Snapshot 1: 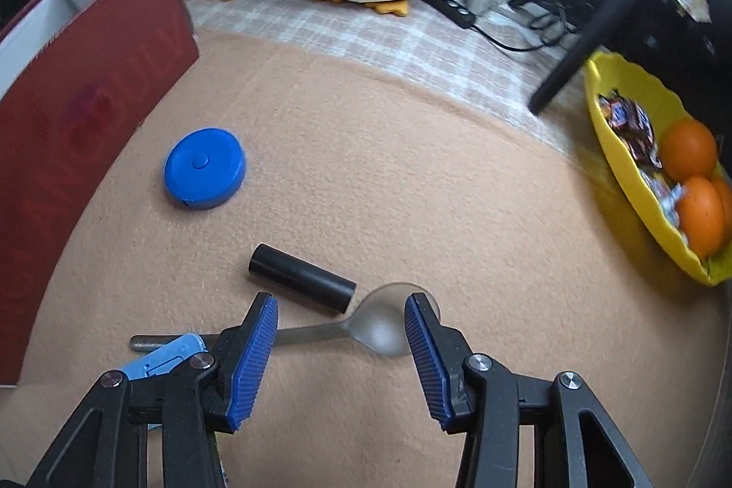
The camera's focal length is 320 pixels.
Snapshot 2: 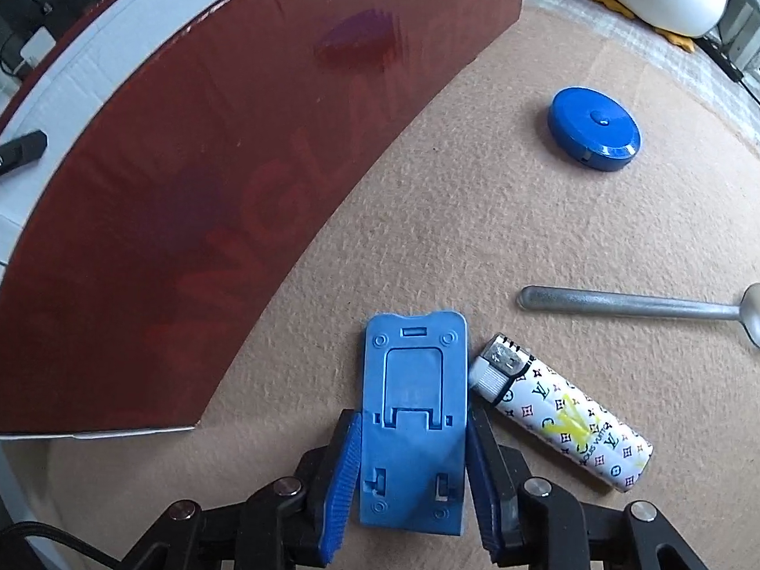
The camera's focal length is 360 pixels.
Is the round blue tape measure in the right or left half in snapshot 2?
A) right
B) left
A
